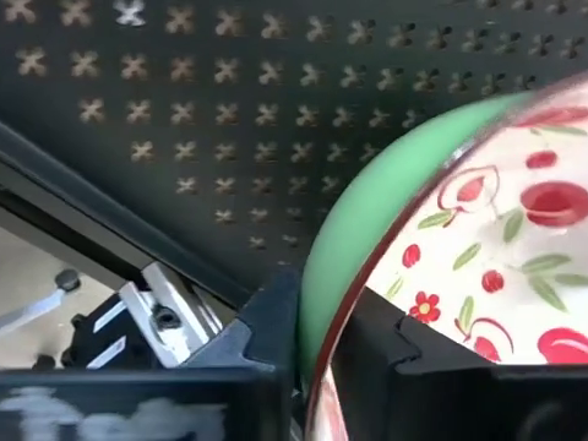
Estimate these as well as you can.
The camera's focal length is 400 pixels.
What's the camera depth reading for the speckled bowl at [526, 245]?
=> About 13.0 cm.
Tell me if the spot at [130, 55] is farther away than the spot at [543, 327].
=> No.
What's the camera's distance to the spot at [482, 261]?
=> About 13.0 cm.
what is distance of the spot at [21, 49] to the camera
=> About 8.6 cm.
